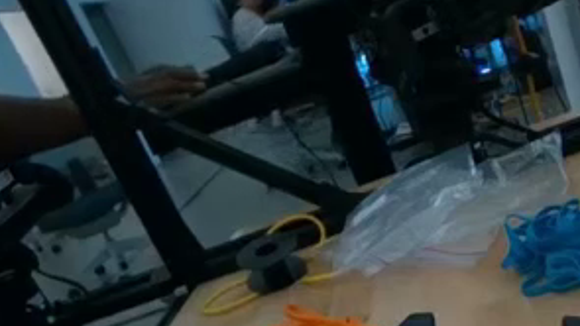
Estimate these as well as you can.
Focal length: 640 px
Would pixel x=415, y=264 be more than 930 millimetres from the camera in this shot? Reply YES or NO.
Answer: NO
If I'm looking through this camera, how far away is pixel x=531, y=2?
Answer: About 525 millimetres.
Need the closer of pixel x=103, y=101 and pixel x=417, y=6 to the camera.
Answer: Should be pixel x=417, y=6.
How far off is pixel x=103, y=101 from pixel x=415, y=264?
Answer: It comes to 412 millimetres.
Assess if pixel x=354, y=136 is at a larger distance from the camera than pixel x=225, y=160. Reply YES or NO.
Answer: YES
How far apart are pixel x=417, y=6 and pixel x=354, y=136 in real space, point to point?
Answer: Somewhere around 631 millimetres.
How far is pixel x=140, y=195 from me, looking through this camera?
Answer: I'd say 804 millimetres.
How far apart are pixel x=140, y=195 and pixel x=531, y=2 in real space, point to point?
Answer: About 497 millimetres.
